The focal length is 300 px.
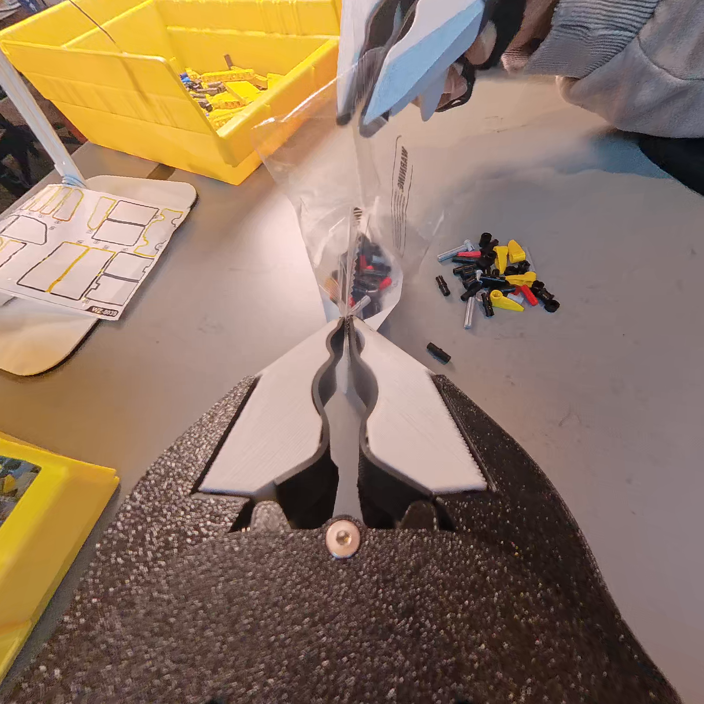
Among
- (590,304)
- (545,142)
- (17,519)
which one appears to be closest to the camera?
(17,519)

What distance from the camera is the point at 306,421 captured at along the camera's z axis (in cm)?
8.0

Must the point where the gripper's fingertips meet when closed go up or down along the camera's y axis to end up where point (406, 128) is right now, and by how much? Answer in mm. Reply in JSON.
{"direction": "up", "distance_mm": 224}

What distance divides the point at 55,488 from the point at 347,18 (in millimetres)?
240

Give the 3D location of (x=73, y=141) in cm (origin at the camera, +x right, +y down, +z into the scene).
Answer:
(-168.3, -126.9, 178.2)

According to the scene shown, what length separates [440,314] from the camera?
0.203 meters

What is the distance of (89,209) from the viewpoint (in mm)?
282

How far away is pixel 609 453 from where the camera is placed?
152 mm

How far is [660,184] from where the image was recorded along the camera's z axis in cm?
23.2

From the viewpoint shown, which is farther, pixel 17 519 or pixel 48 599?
pixel 48 599

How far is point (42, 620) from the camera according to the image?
0.147m

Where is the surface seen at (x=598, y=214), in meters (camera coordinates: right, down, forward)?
(0.189, -0.105, 0.226)

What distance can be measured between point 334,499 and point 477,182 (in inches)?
10.96

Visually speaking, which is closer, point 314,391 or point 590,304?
point 314,391

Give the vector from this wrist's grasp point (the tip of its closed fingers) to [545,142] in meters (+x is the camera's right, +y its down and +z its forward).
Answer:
(0.179, -0.180, 0.121)

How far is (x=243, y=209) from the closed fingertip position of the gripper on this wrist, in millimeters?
209

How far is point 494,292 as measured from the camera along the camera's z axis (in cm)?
19.7

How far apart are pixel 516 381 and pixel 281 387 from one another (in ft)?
0.478

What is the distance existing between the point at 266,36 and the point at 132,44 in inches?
7.45

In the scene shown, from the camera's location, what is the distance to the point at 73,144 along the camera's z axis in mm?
1790

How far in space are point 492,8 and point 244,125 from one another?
0.212m

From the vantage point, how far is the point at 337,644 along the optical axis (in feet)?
0.134

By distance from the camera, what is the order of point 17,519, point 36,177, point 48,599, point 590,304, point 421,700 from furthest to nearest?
point 36,177 → point 590,304 → point 48,599 → point 17,519 → point 421,700

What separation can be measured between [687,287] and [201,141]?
1.268 feet

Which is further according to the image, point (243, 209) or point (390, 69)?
point (243, 209)

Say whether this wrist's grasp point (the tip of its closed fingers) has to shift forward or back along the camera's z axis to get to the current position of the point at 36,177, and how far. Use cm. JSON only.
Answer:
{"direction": "forward", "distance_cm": 152.0}

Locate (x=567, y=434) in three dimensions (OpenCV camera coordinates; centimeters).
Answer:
(11.6, 4.4, 15.8)
